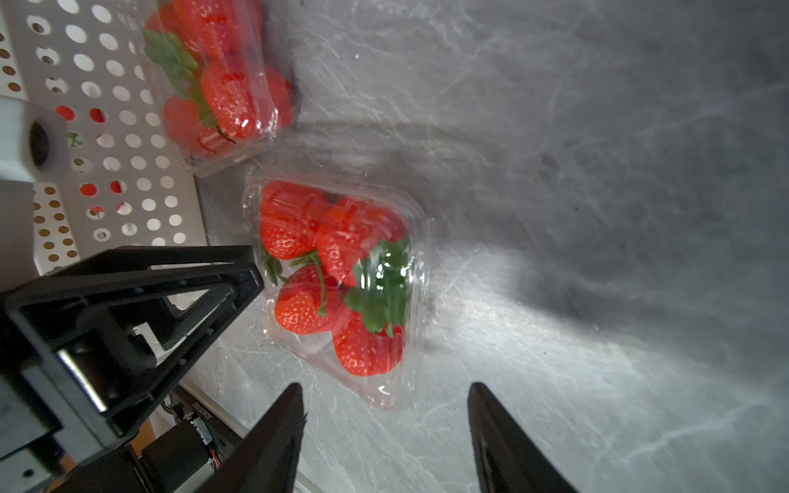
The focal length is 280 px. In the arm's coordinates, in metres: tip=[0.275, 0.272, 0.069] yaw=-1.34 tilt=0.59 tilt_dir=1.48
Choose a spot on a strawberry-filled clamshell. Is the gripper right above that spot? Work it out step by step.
Strawberry-filled clamshell: at (341, 235)
Where the gripper would land: (448, 319)
Gap right in the picture ≈ -0.042 m
Gap up in the picture ≈ 0.042 m
Picture right, in the arm's axes = (cos(yaw), sin(yaw)) = (cos(-1.34), sin(-1.34)) = (0.229, -0.973)
Picture up, in the arm's axes = (-sin(yaw), cos(yaw)) = (0.973, 0.229)
Move = gap right × picture right + gap up × picture up = -0.042 × (0.229, -0.973) + 0.042 × (0.973, 0.229) = (0.031, 0.050) m
Goal = tip + move = (0.275, 0.272) + (0.031, 0.050) = (0.306, 0.322) m
Distance to move = √(0.031² + 0.050²) = 0.059 m
Lined up (within 0.02 m)? 0.059 ≥ 0.02, so no
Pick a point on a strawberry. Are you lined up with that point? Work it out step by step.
Strawberry: at (294, 204)
Where the gripper would land: (448, 319)
Gap right in the picture ≈ -0.076 m
Gap up in the picture ≈ 0.051 m
Picture right, in the arm's axes = (cos(yaw), sin(yaw)) = (cos(-1.34), sin(-1.34)) = (0.229, -0.973)
Picture up, in the arm's axes = (-sin(yaw), cos(yaw)) = (0.973, 0.229)
Move = gap right × picture right + gap up × picture up = -0.076 × (0.229, -0.973) + 0.051 × (0.973, 0.229) = (0.032, 0.086) m
Goal = tip + move = (0.275, 0.272) + (0.032, 0.086) = (0.307, 0.358) m
Distance to move = √(0.032² + 0.086²) = 0.092 m
Lined up (within 0.02 m)? 0.092 ≥ 0.02, so no
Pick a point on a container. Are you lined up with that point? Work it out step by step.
Container: at (223, 98)
Where the gripper would land: (448, 319)
Gap right in the picture ≈ -0.102 m
Gap up in the picture ≈ 0.098 m
Picture right, in the arm's axes = (cos(yaw), sin(yaw)) = (cos(-1.34), sin(-1.34)) = (0.229, -0.973)
Picture up, in the arm's axes = (-sin(yaw), cos(yaw)) = (0.973, 0.229)
Move = gap right × picture right + gap up × picture up = -0.102 × (0.229, -0.973) + 0.098 × (0.973, 0.229) = (0.072, 0.122) m
Goal = tip + move = (0.275, 0.272) + (0.072, 0.122) = (0.347, 0.394) m
Distance to move = √(0.072² + 0.122²) = 0.142 m
Lined up (within 0.02 m)? 0.142 ≥ 0.02, so no
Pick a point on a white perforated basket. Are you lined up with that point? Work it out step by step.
White perforated basket: at (127, 196)
Where the gripper would land: (448, 319)
Gap right in the picture ≈ -0.235 m
Gap up in the picture ≈ 0.046 m
Picture right, in the arm's axes = (cos(yaw), sin(yaw)) = (cos(-1.34), sin(-1.34)) = (0.229, -0.973)
Picture up, in the arm's axes = (-sin(yaw), cos(yaw)) = (0.973, 0.229)
Move = gap right × picture right + gap up × picture up = -0.235 × (0.229, -0.973) + 0.046 × (0.973, 0.229) = (-0.009, 0.239) m
Goal = tip + move = (0.275, 0.272) + (-0.009, 0.239) = (0.266, 0.511) m
Distance to move = √((-0.009)² + 0.239²) = 0.239 m
Lined up (within 0.02 m)? 0.239 ≥ 0.02, so no
